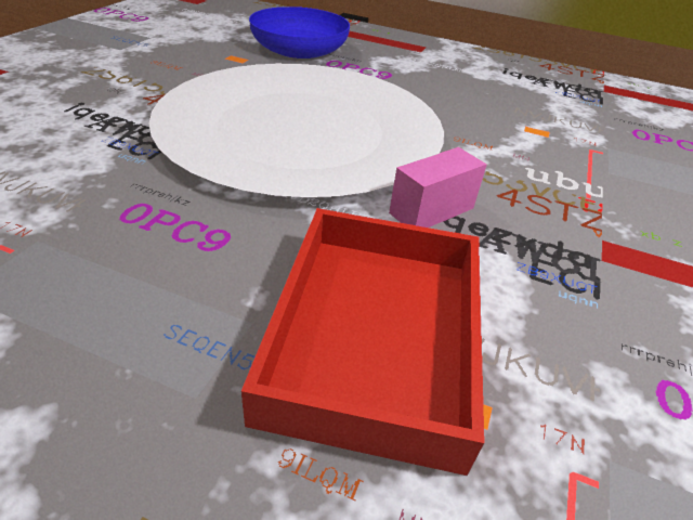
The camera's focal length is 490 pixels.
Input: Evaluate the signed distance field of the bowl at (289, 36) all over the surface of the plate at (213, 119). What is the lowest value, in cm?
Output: 3.4 cm
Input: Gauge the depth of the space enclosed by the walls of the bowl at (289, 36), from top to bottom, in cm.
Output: 3.1 cm
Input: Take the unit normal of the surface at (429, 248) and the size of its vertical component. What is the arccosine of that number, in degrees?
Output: 90°
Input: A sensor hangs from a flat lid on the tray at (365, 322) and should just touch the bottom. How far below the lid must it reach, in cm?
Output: 2.5 cm
